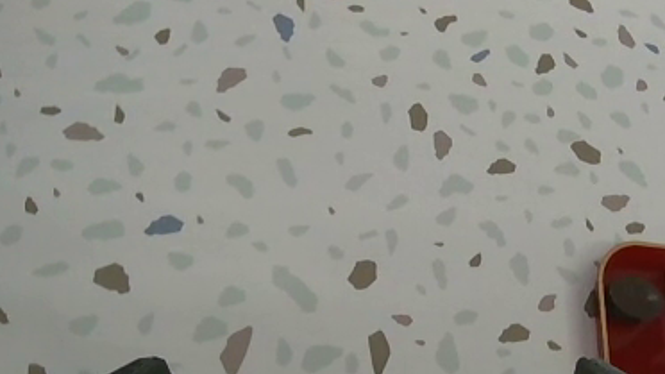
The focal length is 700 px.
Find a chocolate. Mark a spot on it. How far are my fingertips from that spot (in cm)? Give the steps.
Where the fingertips would meet: at (369, 373), depth: about 14.8 cm
Chocolate: at (637, 301), depth: about 39.7 cm
Forward = object depth - fingertip depth = 39.7 - 14.8 = 24.9 cm
Right of the fingertips: about 13.9 cm
Down from the fingertips: about 0.0 cm
Distance = sqrt(forward^2 + right^2 + down^2) = sqrt(24.9^2 + 13.9^2 + 0.0^2) = 28.5 cm
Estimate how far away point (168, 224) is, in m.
0.374
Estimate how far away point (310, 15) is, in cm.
44.9
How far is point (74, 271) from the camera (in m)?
0.354
